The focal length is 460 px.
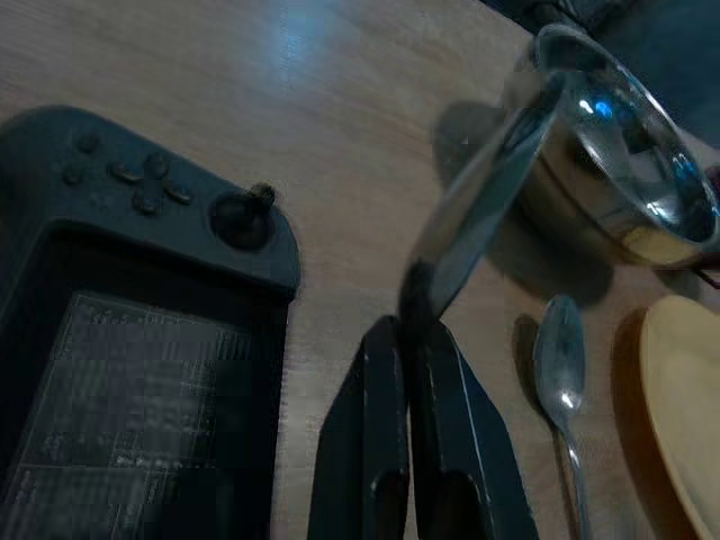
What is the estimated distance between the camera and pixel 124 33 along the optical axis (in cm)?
18.4

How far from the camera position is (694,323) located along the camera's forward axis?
310mm

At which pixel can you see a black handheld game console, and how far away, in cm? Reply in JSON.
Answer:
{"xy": [123, 338], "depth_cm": 11.7}

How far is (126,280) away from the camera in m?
0.122

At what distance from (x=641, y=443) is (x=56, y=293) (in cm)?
26.9

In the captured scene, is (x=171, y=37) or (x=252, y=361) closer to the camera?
(x=252, y=361)

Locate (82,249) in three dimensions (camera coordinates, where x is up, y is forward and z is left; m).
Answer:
(0.005, 0.118, 0.073)

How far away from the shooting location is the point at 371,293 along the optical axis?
0.616ft

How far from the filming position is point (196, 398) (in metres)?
0.122

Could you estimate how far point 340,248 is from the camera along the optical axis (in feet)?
0.622

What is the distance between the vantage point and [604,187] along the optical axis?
22.1 centimetres

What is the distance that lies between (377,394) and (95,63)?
17.1cm

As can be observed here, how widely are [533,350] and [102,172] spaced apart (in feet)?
0.649

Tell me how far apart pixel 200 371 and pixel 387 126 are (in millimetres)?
169

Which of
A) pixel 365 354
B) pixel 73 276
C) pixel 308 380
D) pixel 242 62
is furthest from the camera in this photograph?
pixel 242 62

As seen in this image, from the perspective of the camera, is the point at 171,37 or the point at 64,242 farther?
the point at 171,37

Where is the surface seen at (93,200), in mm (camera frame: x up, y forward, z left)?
(19, 123, 73)

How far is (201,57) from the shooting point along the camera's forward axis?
198 mm
